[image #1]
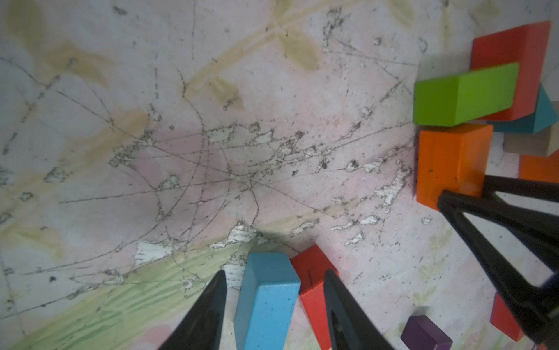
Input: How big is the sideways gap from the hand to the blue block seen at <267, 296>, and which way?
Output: Left: 0.005 m
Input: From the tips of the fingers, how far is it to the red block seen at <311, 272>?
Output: 0.046 m
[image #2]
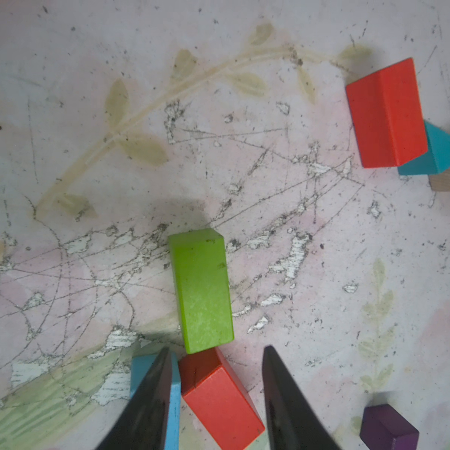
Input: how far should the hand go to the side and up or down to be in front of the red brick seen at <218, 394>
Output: Right: 0.000 m, down: 0.070 m
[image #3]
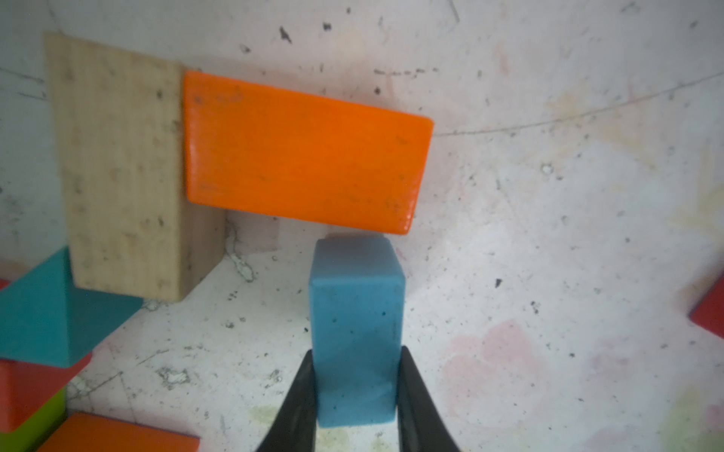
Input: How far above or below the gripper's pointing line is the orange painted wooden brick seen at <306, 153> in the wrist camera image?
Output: Up: 0.074 m
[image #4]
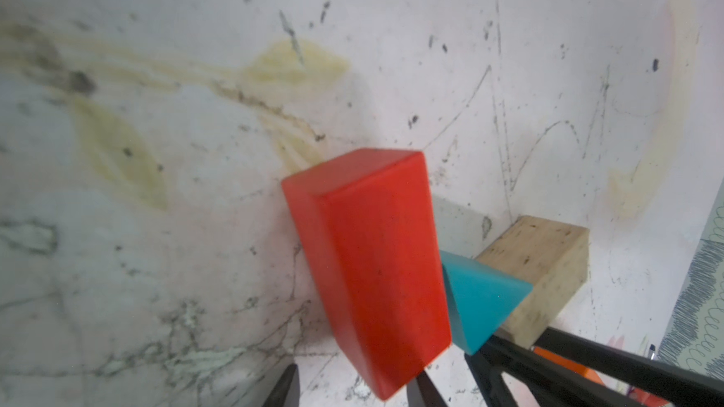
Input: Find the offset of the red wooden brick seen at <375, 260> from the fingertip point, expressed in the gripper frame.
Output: Right: 0.005 m, up: 0.051 m, back: 0.008 m
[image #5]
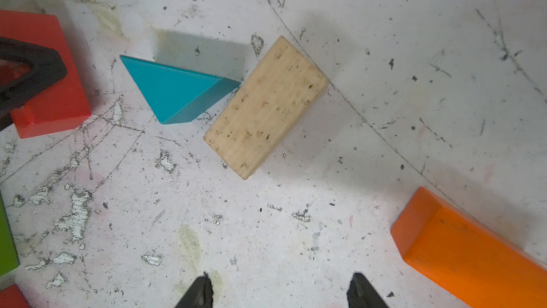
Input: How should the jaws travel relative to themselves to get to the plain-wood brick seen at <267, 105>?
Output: Left: 0.006 m, up: 0.045 m, forward: 0.056 m
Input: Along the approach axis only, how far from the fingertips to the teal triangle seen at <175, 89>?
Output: 0.065 m
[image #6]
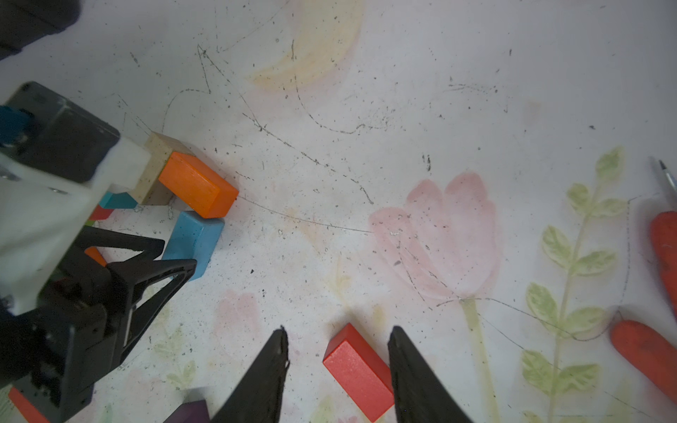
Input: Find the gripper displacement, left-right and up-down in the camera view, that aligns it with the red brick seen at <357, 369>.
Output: Right: 0.016 m, down: 0.102 m
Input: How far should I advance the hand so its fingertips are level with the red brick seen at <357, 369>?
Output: 0.052 m
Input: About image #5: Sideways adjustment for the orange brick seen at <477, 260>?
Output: Right: 0.085 m
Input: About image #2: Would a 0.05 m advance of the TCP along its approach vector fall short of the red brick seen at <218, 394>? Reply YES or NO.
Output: NO
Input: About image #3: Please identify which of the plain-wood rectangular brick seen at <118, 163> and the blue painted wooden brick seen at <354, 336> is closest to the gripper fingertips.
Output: The blue painted wooden brick
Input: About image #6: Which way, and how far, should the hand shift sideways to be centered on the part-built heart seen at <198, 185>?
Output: Left: 0.124 m
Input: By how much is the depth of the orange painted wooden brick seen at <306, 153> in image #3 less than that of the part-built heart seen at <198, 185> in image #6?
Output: 0.149 m
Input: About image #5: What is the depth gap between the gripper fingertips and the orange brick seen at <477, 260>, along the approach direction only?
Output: 0.019 m
